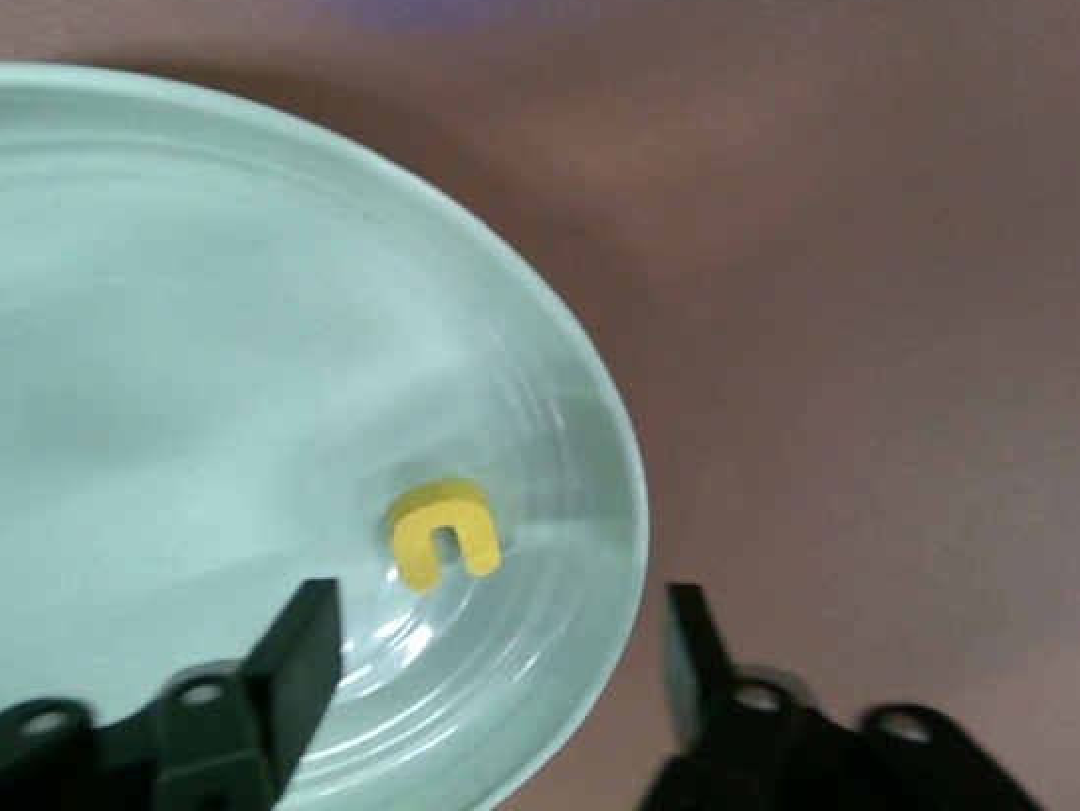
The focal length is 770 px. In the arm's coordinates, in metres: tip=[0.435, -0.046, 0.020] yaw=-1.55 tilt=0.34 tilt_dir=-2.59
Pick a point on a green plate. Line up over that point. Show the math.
Green plate: at (119, 355)
Spot straight below the gripper: (498, 569)
Gap right in the picture ≈ -0.071 m
Gap up in the picture ≈ 0.058 m
Picture right, in the arm's axes = (cos(yaw), sin(yaw)) = (cos(-1.55), sin(-1.55)) = (0.021, -1.000)
Picture up, in the arm's axes = (-sin(yaw), cos(yaw)) = (1.000, 0.021)
Move = gap right × picture right + gap up × picture up = -0.071 × (0.021, -1.000) + 0.058 × (1.000, 0.021) = (0.057, 0.072) m
Goal = tip + move = (0.435, -0.046) + (0.057, 0.072) = (0.492, 0.026) m
Length of the move = √(0.057² + 0.072²) = 0.092 m
Already lined up (within 0.02 m)? 0.092 ≥ 0.02, so no
